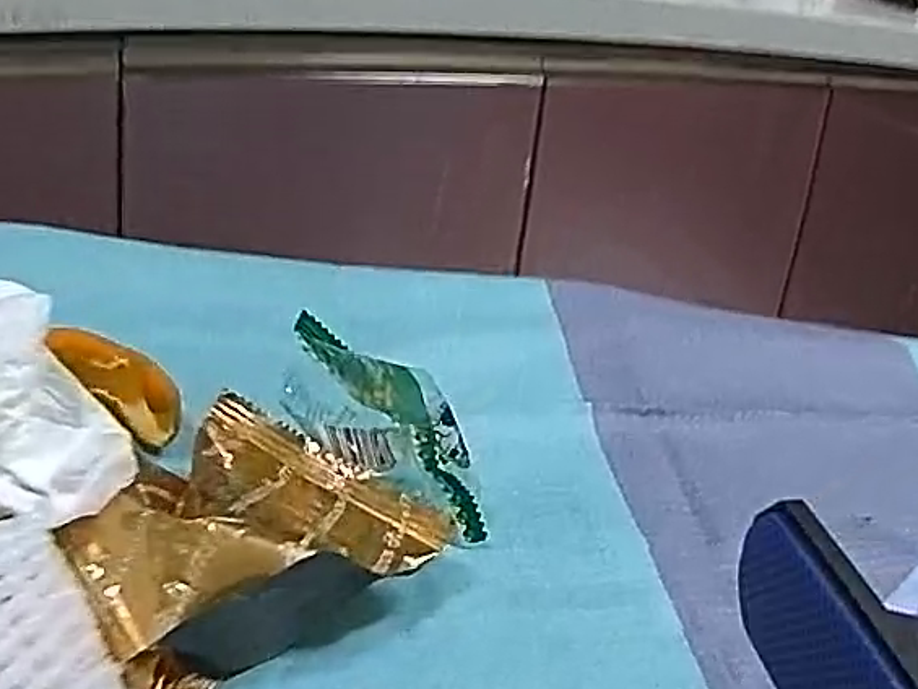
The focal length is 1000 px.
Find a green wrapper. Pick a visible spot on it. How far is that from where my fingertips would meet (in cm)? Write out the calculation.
Where the fingertips would meet: at (334, 519), depth ≈ 12.9 cm
Green wrapper: at (381, 415), depth ≈ 28.9 cm
Forward = object depth - fingertip depth = 28.9 - 12.9 = 16.0 cm
Right of the fingertips ≈ 1.5 cm
Down from the fingertips ≈ 1.3 cm
Distance = √(forward² + right² + down²) = √(16.0² + 1.5² + 1.3²) = 16.1 cm
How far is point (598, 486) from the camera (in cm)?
31.6
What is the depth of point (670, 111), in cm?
86.6
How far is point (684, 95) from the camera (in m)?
0.866
